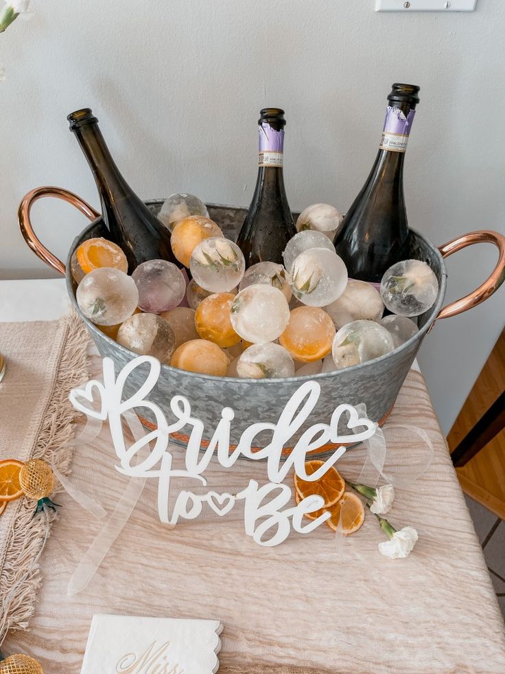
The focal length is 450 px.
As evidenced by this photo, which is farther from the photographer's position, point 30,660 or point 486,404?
point 486,404

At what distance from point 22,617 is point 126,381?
219 mm

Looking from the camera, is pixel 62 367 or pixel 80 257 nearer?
pixel 80 257

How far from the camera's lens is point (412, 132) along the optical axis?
0.62 m

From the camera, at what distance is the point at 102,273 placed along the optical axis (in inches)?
16.6

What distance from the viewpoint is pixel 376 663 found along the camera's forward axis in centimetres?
37

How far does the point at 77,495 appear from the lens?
444mm

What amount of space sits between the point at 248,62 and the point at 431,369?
0.70m

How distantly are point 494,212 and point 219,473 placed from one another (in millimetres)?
590

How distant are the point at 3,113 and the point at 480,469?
125 cm

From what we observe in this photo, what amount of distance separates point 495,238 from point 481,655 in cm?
38

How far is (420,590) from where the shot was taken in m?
0.41

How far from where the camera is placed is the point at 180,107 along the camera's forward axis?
59 cm

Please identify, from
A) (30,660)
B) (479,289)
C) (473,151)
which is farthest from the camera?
(473,151)

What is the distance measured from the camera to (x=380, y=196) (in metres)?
0.57

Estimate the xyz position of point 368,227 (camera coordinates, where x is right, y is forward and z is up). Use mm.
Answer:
(149, 578, 141)

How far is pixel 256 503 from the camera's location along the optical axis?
40 centimetres

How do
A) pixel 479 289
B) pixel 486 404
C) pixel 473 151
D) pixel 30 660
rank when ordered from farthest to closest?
1. pixel 486 404
2. pixel 473 151
3. pixel 479 289
4. pixel 30 660

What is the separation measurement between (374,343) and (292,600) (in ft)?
0.79

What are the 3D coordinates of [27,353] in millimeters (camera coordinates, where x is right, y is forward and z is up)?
(-303, 603, -22)

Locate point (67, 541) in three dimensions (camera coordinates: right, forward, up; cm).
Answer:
(-18, 44, -20)

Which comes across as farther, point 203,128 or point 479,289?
point 203,128

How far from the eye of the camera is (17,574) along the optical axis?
406 mm
